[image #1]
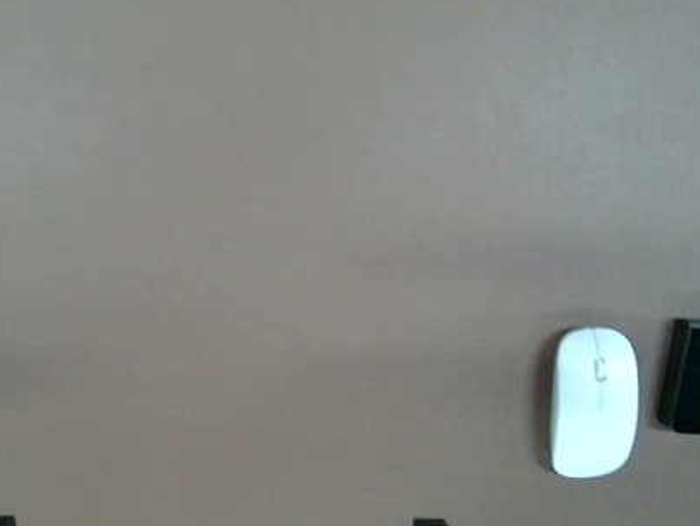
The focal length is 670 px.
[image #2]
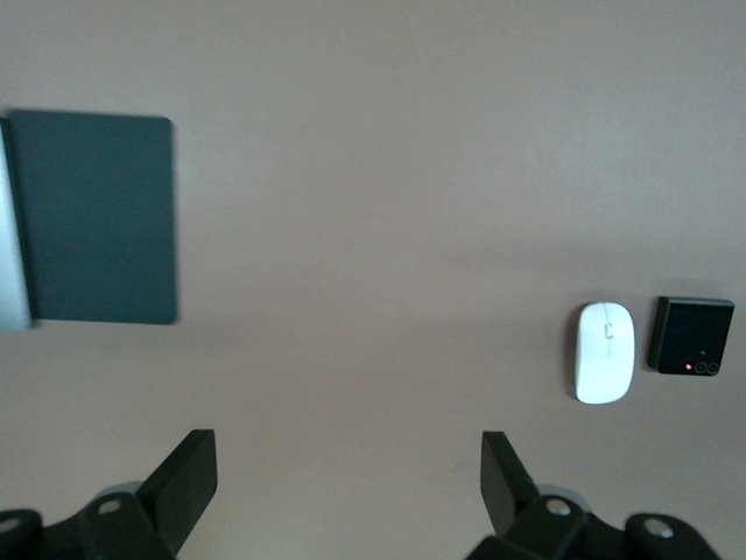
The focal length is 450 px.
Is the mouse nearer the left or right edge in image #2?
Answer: right
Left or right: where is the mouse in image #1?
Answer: right
